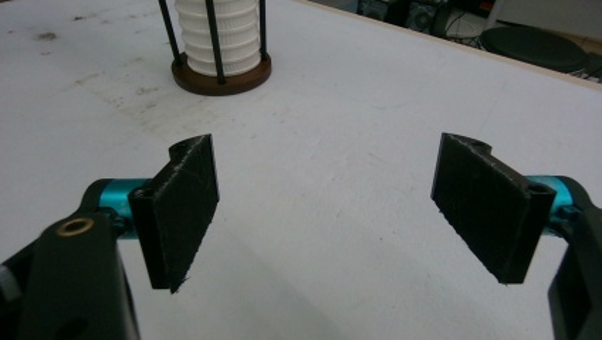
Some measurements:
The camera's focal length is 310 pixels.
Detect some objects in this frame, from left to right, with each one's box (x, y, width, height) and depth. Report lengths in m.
- white paper lantern: [176, 0, 85, 76], 0.282 m
- black round stool: [480, 27, 106, 47], 0.957 m

